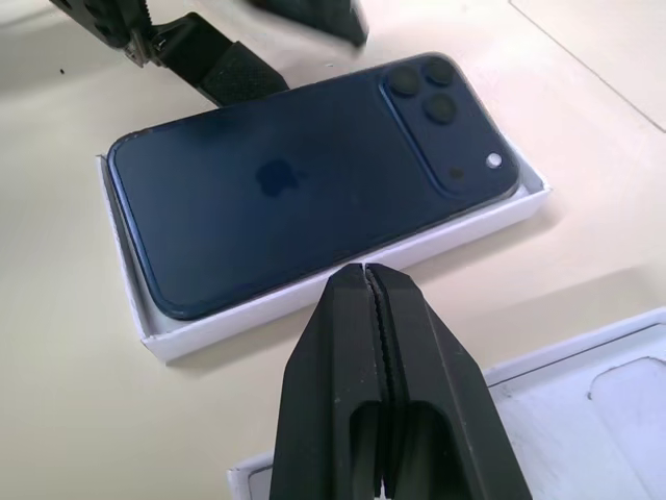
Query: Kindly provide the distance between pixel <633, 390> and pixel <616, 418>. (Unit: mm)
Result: About 14 millimeters apart.
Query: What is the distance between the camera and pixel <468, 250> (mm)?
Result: Depth: 182 millimeters.
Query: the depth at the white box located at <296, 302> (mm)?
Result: The camera is 153 millimeters from the white box located at <296, 302>.
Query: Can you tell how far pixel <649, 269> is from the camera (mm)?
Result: Its depth is about 187 millimeters.
